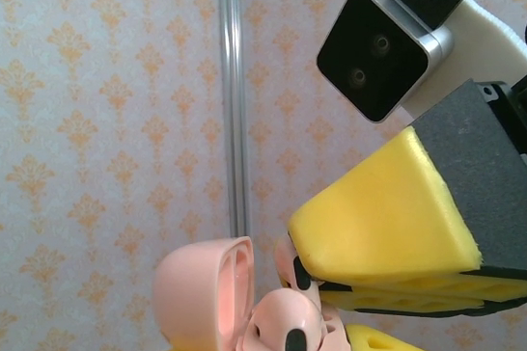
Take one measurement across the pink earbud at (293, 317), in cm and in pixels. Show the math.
True size ≈ 1.1 cm
Edges: (272, 350), (307, 297)
Size in the image = √((307 − 272)² + (350 − 297)²) = 64 px
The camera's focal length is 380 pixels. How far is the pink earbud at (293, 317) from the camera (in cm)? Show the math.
Distance = focal length × true size / size in the image = 380 × 1.1 / 64 = 6.5 cm
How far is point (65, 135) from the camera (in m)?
0.543
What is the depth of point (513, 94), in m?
0.113
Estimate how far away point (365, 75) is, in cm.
15.3
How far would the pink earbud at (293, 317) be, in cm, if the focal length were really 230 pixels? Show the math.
Distance = focal length × true size / size in the image = 230 × 1.1 / 64 = 4.0 cm
